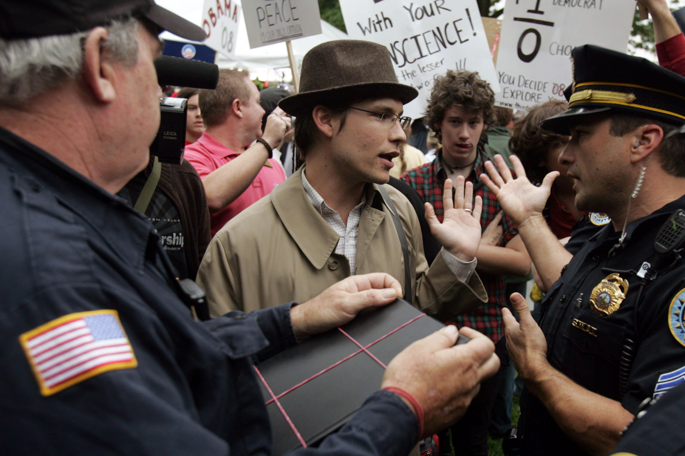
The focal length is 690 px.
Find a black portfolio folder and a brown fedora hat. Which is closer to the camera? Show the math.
Black portfolio folder: pixel (335, 373), depth ≈ 111.7 cm
Brown fedora hat: pixel (345, 76), depth ≈ 158.4 cm
Compare the depths: 111.7 < 158.4
Closer to the camera: black portfolio folder
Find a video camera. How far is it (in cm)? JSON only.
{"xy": [179, 106], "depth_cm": 161.0}
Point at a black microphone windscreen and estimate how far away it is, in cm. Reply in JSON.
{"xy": [186, 72], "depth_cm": 140.1}
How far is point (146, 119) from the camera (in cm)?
93.2
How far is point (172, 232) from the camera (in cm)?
182.8
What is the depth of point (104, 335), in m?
0.775
